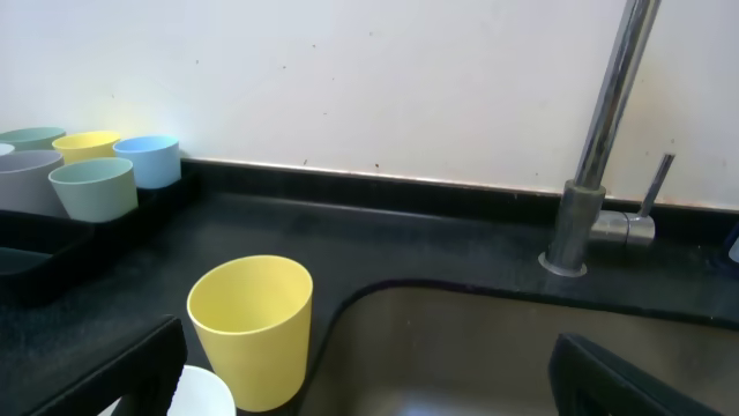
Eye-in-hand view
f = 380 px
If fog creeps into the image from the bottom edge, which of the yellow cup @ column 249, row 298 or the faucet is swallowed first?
The yellow cup
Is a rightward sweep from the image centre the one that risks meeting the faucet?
Yes
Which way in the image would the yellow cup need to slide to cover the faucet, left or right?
Right
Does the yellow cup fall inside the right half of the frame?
No
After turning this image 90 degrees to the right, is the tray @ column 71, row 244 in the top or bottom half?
Top
